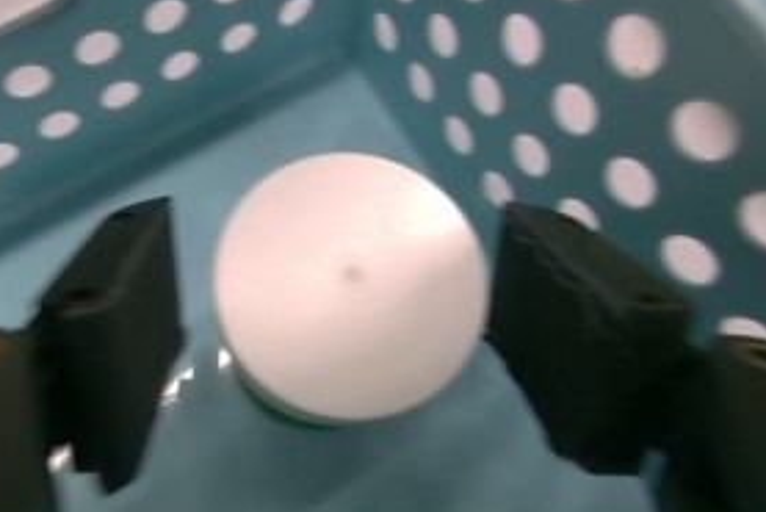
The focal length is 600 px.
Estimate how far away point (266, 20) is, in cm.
13.4
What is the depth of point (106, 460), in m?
0.081
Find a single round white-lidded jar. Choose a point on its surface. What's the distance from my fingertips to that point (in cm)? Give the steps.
Where the fingertips would meet: at (322, 275), depth: about 10.8 cm
Single round white-lidded jar: at (347, 286), depth: about 8.7 cm
Forward = object depth - fingertip depth = 8.7 - 10.8 = -2.1 cm
Right of the fingertips: about 0.3 cm
Down from the fingertips: about 0.2 cm
Total distance = sqrt(forward^2 + right^2 + down^2) = sqrt((-2.1)^2 + 0.3^2 + 0.2^2) = 2.1 cm
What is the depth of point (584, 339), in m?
0.076
